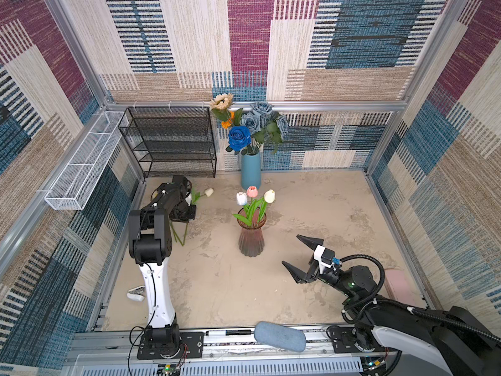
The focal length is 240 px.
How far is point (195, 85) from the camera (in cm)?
91.9
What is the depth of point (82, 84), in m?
0.837
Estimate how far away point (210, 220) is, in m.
1.052
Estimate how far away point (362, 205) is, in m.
1.118
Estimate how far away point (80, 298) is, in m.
0.801
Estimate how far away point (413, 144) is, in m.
0.954
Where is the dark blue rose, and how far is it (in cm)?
(240, 137), 71.7 cm
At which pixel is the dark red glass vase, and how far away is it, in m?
(251, 244), 0.870 m
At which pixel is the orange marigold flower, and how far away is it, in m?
(225, 124), 0.960 m
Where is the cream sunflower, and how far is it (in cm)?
(221, 102), 86.9 cm
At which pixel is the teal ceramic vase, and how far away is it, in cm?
(251, 169), 106.8 cm
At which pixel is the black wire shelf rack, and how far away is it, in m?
(166, 142), 1.128 m
